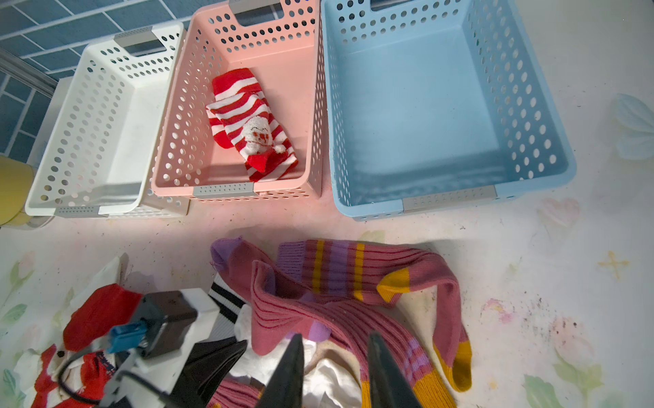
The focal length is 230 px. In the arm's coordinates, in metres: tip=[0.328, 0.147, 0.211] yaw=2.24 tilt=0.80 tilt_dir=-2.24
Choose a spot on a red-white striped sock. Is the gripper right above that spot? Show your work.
Red-white striped sock: pixel (246, 128)
Going straight down, the gripper lands at: (363, 310)
Offset right in the picture ≈ -0.145 m
Offset up in the picture ≈ 0.209 m
Picture right, in the arm's axes = (cos(yaw), sin(yaw)) = (cos(2.24), sin(2.24)) = (-0.620, 0.784)
Picture up, in the arm's axes = (-sin(yaw), cos(yaw)) = (-0.784, -0.620)
Move = offset right * picture right + offset up * picture up = -0.145 * (-0.620, 0.784) + 0.209 * (-0.784, -0.620) = (-0.074, -0.243) m
Goal = tip + move = (0.328, 0.147) + (-0.074, -0.243) = (0.254, -0.096) m
Distance to move = sqrt((-0.074)^2 + (-0.243)^2) = 0.254 m
Lined up (within 0.02 m)? 0.254 >= 0.02, so no
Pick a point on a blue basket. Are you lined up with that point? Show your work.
Blue basket: pixel (448, 133)
Going straight down, the gripper lands at: (363, 310)
Offset right in the picture ≈ 0.120 m
Offset up in the picture ≈ 0.211 m
Picture right, in the arm's axes = (cos(yaw), sin(yaw)) = (cos(2.24), sin(2.24)) = (-0.620, 0.784)
Picture up, in the arm's axes = (-sin(yaw), cos(yaw)) = (-0.784, -0.620)
Move = offset right * picture right + offset up * picture up = 0.120 * (-0.620, 0.784) + 0.211 * (-0.784, -0.620) = (-0.240, -0.037) m
Goal = tip + move = (0.328, 0.147) + (-0.240, -0.037) = (0.088, 0.110) m
Distance to move = sqrt((-0.240)^2 + (-0.037)^2) = 0.243 m
Lined up (within 0.02 m)? 0.243 >= 0.02, so no
